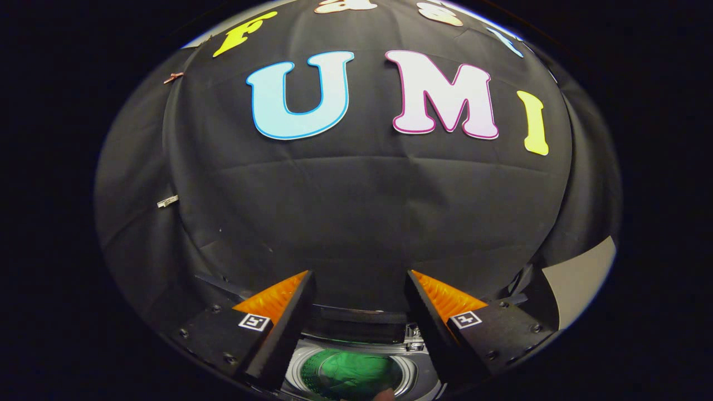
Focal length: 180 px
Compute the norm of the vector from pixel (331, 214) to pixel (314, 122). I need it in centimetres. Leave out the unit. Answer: 30.5
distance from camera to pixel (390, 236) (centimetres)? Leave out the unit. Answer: 56.3
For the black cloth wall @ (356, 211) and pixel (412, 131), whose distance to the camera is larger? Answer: black cloth wall @ (356, 211)
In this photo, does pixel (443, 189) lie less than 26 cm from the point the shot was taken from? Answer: nope
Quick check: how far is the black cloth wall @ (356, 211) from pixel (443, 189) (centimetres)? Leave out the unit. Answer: 26.8
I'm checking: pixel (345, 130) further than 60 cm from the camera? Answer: nope
